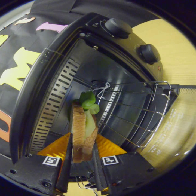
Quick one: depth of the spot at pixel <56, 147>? 82 millimeters.
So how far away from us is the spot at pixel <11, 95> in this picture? 344 millimeters.
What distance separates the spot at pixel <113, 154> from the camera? 76 millimeters.
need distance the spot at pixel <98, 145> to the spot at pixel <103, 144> 8 millimeters.
